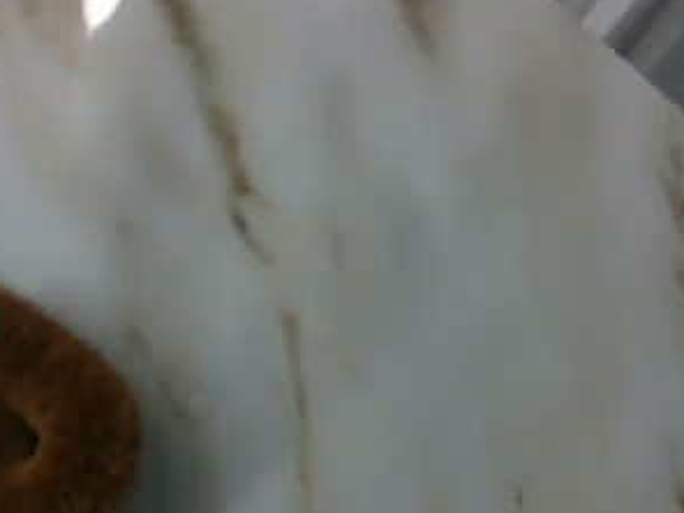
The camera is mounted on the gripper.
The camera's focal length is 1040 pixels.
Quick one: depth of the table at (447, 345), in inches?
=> 16.8in
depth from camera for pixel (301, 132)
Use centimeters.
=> 42.1cm
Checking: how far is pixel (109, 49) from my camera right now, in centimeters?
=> 41.4cm
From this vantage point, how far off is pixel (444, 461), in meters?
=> 0.426m
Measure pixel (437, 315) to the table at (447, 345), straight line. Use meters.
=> 0.013m
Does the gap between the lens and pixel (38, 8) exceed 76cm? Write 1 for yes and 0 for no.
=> 0
